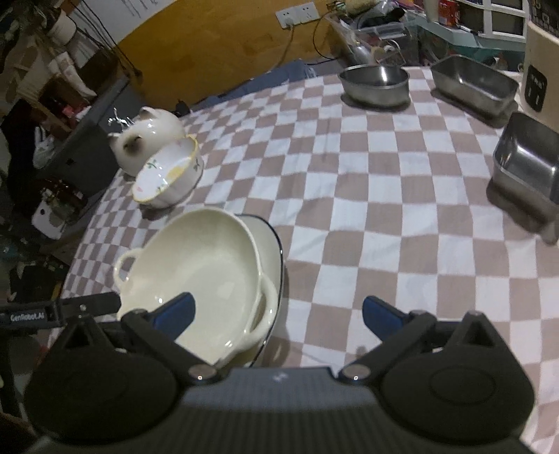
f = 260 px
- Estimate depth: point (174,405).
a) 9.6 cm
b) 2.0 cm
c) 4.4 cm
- c)
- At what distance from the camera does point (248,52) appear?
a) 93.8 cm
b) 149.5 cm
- a)
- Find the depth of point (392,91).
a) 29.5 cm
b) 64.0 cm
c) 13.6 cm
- a)
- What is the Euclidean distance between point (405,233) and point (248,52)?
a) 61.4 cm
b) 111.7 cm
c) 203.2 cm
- b)
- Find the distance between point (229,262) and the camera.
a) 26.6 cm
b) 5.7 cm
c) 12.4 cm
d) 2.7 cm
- a)
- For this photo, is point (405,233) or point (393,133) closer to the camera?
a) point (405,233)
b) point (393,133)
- a)
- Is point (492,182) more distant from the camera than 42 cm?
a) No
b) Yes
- a)
